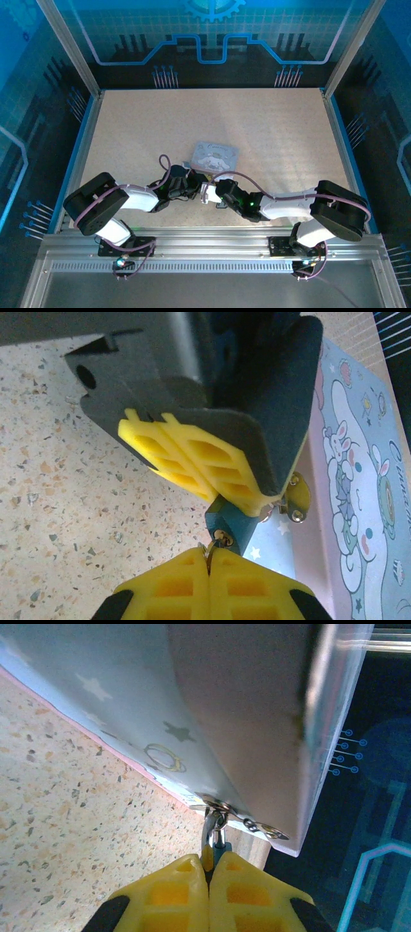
How far do you have to raise or lower the gripper, in its own frame, to point straight at the lavender tin at (193, 701)?
Answer: Up 6.2 cm.
Measure the sideways offset of the lavender tin at (193, 701) from the jaws.
Answer: Left 0.4 cm.
